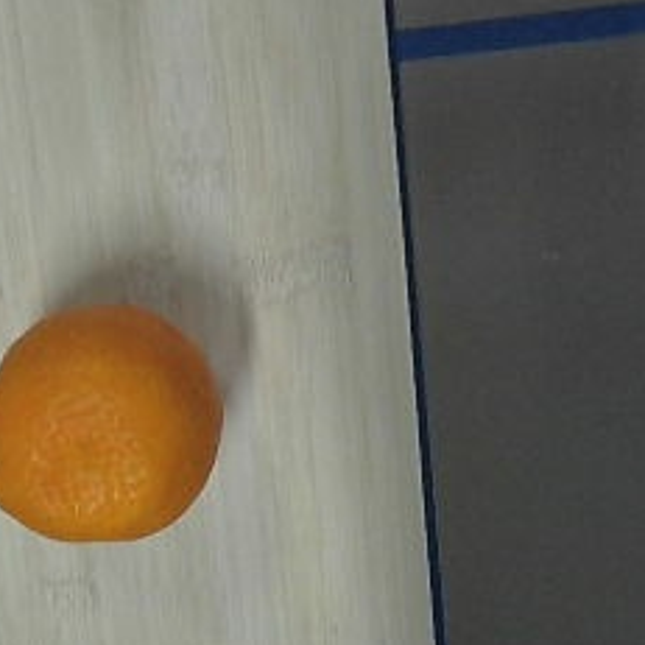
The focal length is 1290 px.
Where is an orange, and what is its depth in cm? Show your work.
Pixel: (99, 423)
Edges: (99, 308), (99, 540)
Size in pixels = 540 - 308 = 232 px
True size ≈ 6.7 cm
Distance from the camera = focal length * true size / size in pixels = 1290 * 6.7 / 232 = 37.3 cm
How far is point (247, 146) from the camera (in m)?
0.405
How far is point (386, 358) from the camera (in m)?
0.419
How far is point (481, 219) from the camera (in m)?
0.421
